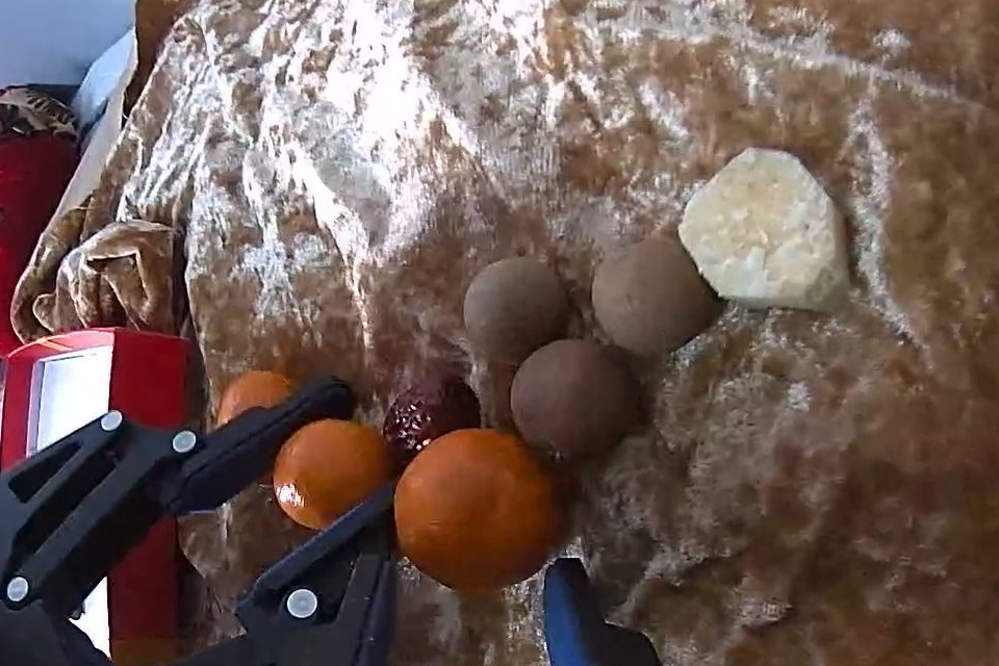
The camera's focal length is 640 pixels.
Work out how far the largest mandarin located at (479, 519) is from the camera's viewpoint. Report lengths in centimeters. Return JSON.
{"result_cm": 12.2}
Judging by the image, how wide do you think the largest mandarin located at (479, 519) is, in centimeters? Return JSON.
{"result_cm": 3.3}
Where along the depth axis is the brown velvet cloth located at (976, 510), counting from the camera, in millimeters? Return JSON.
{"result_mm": 76}
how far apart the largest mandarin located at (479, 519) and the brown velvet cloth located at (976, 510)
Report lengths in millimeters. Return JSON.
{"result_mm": 90}
